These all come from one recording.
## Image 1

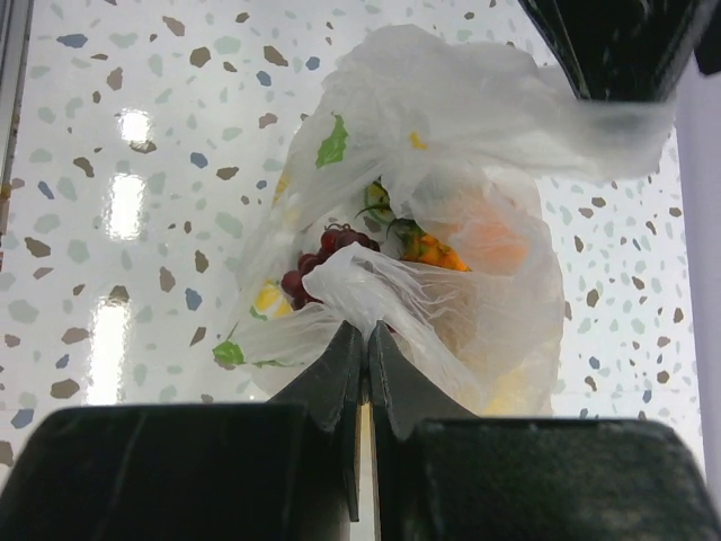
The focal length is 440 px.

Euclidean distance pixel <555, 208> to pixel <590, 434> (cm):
50
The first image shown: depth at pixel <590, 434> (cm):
3
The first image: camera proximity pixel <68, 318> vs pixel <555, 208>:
pixel <68, 318>
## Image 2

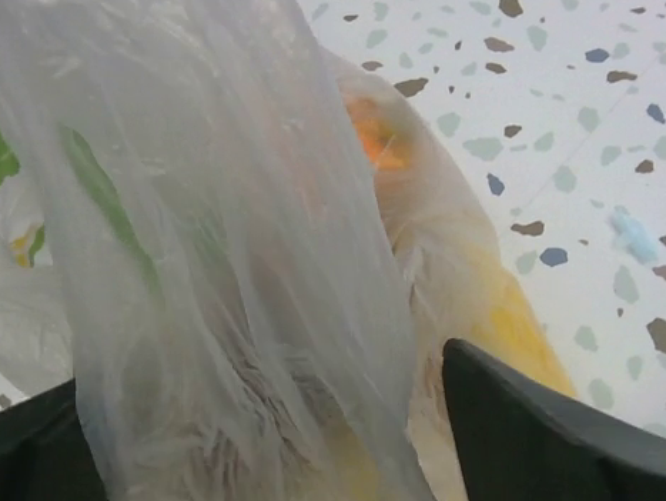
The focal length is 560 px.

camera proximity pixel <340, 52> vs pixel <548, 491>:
pixel <548, 491>
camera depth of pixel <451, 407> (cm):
14
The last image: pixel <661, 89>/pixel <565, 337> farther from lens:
pixel <661, 89>
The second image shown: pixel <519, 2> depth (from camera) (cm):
42
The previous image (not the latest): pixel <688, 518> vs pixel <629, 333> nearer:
pixel <688, 518>
